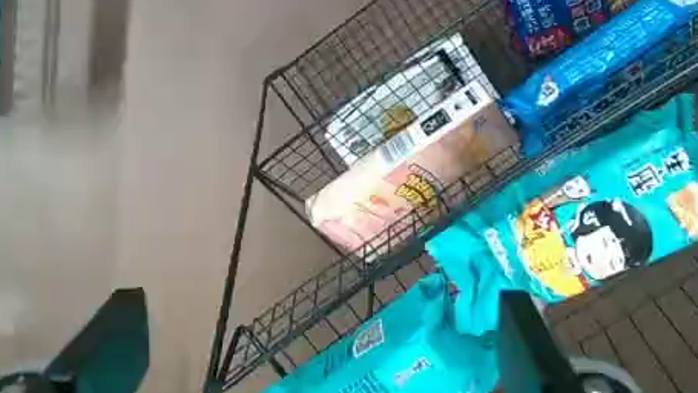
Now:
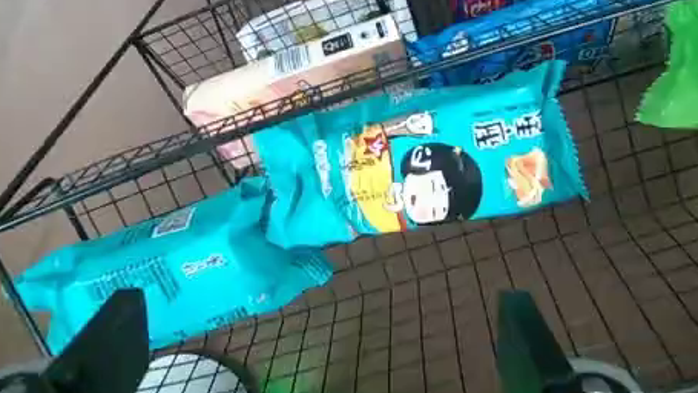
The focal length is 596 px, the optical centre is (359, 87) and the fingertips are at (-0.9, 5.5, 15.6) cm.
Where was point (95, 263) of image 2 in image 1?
out of view
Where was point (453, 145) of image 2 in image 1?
[612, 199]
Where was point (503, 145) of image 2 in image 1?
[659, 186]
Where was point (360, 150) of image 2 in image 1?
[528, 228]
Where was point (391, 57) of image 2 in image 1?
[494, 122]
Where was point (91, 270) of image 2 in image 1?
out of view
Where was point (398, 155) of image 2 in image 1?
[564, 223]
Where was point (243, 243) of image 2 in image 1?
[439, 341]
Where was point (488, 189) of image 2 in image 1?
[657, 230]
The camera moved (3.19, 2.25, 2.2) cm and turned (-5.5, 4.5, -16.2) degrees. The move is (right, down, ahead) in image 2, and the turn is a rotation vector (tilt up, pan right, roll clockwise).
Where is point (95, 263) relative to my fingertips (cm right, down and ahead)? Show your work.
In image 1: out of view, so can't triangulate
Depth by eye ~ 23.4 cm
Right of the camera = (x - centre x) * depth / focal length = (95 - 359) * 23.4 / 596 = -10.4 cm
Down from the camera = (y - centre y) * depth / focal length = (263 - 87) * 23.4 / 596 = 6.9 cm
From the fingertips = (right, down, depth) - fingertips = (-10.4, 6.9, 23.4) - (-0.9, 5.5, 15.6) = (-9.5, 1.4, 7.8) cm
Between the fingers? no
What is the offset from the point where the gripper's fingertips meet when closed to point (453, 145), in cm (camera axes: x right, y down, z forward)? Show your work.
In image 1: (612, 199)
Lens distortion: small
With the camera's turn undone = (612, 199) rotated by (5.5, -4.5, 16.2) degrees = (524, 196)
Parallax in x = 524 - 453 = 71 px
Pixels from centre = 524 - 359 = 165 px
Depth = (focal length * move right - pixels from centre * move ahead) / parallax = (596 * 3.19 - 165 * 2.2) / 71 = (1901.24 - 363) / 71 = 1538.24 / 71 = 21.7 cm
Right of the camera = (x - centre x) * depth / focal length = (453 - 359) * 21.7 / 596 = 3.4 cm
Down from the camera = (y - centre y) * depth / focal length = (145 - 87) * 21.7 / 596 = 2.1 cm
From the fingertips = (right, down, depth) - fingertips = (3.4, 2.1, 21.7) - (-0.9, 5.5, 15.6) = (4.3, -3.4, 6.1) cm
Between the fingers? no
